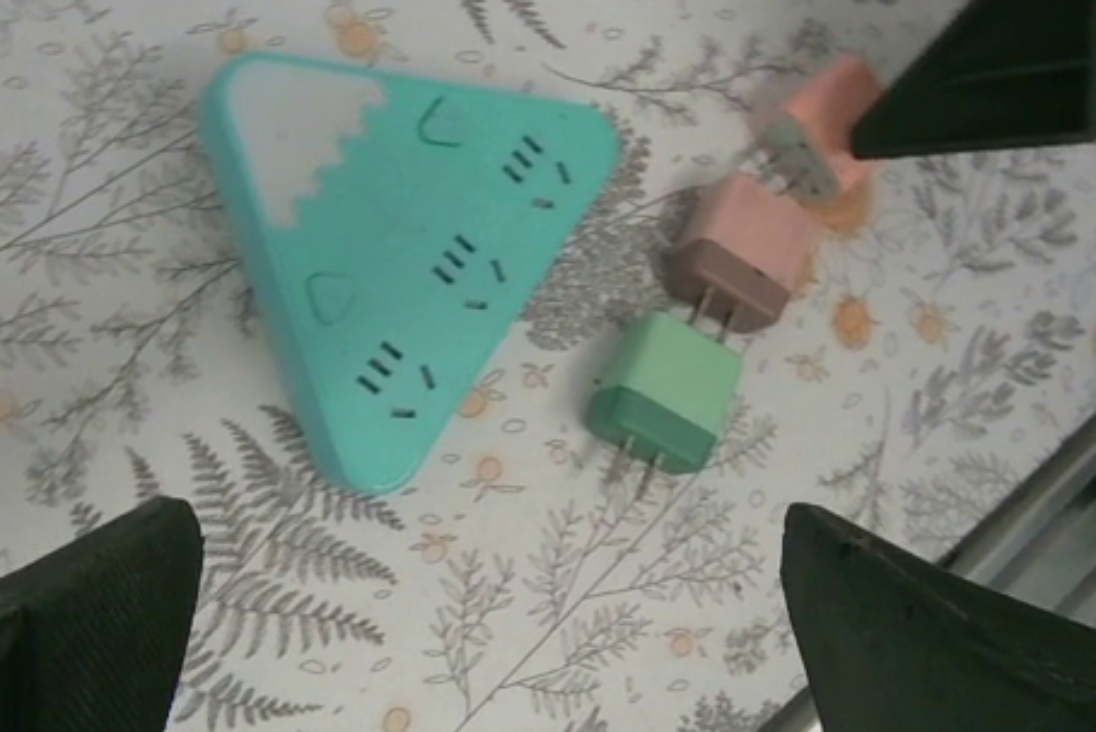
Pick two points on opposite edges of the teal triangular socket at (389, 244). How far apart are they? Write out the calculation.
Physical size ≈ 12.8 cm
Edge pixels: (346, 490), (419, 78)
Size in the image = sqrt((419 - 346)^2 + (490 - 78)^2) = 418 px
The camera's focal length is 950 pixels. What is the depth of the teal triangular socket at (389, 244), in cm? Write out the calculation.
Depth = focal length * physical size / size in the image = 950 * 12.8 / 418 = 29.1 cm
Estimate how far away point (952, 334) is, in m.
0.40
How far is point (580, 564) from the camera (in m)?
0.34
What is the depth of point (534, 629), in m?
0.33
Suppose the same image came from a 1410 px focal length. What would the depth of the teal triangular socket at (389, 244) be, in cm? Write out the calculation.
Depth = focal length * physical size / size in the image = 1410 * 12.8 / 418 = 43.2 cm
